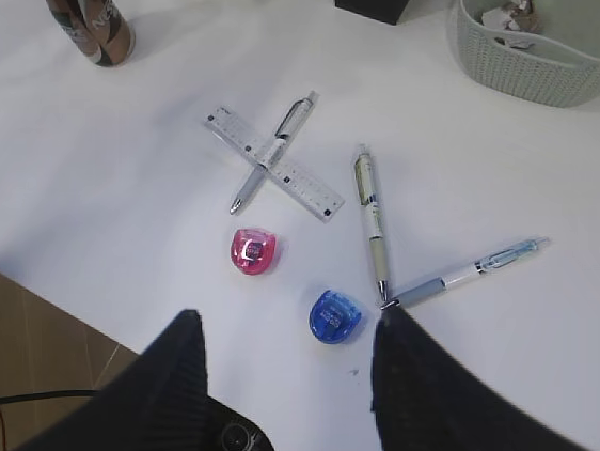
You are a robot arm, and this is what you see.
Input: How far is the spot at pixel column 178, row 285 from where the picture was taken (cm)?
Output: Close to 48.1 centimeters.
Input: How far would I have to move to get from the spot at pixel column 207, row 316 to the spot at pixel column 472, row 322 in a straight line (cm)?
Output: Looks like 22.5 centimeters.
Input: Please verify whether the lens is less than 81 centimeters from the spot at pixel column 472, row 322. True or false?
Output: True.
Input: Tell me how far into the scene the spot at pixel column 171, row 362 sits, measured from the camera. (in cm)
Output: It's roughly 9.1 centimeters from the lens.
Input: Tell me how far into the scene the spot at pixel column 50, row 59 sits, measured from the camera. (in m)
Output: 0.597 meters.
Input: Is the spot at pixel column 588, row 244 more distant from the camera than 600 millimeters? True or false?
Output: False.
